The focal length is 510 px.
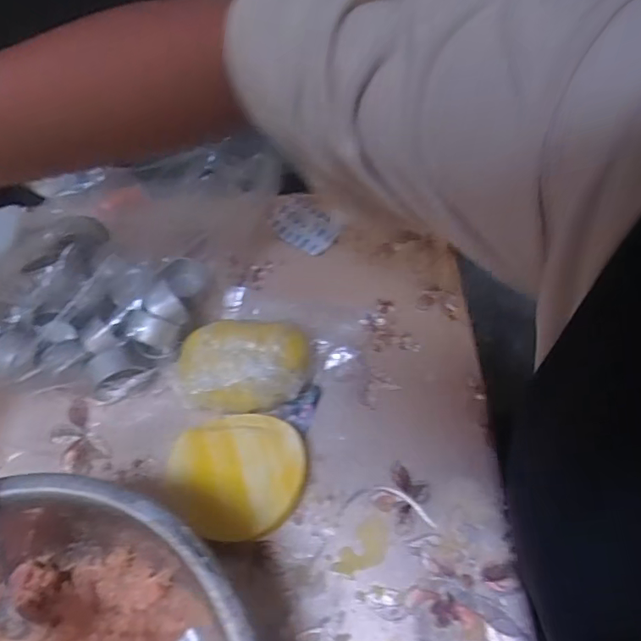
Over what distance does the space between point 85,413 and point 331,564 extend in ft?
0.73

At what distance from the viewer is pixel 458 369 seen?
422 millimetres

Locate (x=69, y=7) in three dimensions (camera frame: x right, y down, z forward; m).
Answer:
(-0.556, -0.695, 1.133)

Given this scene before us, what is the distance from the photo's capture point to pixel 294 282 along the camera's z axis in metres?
0.47

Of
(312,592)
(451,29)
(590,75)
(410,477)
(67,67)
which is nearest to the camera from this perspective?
(590,75)

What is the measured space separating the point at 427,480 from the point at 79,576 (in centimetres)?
25.0

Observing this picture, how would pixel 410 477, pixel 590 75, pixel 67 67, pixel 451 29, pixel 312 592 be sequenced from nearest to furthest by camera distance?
pixel 590 75 → pixel 451 29 → pixel 67 67 → pixel 312 592 → pixel 410 477

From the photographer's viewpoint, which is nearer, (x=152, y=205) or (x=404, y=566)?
(x=404, y=566)

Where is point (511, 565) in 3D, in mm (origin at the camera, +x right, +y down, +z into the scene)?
(131, 167, 347)

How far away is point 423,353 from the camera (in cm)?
43.2

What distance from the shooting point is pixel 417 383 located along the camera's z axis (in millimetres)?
418

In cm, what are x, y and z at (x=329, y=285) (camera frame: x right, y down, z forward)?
(0.9, -3.2, 47.1)

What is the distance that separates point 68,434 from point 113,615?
14.0 cm

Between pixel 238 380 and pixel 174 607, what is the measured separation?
152 mm

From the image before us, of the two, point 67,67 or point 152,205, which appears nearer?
point 67,67

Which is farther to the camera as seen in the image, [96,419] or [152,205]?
[152,205]

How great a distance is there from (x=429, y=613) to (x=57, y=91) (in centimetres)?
38.1

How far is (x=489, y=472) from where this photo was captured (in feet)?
1.23

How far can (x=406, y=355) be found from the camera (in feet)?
1.41

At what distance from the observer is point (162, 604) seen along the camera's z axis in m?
0.33

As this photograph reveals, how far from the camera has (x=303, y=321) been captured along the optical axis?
1.464ft

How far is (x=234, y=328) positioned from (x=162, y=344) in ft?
0.18

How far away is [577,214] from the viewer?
20.6 centimetres
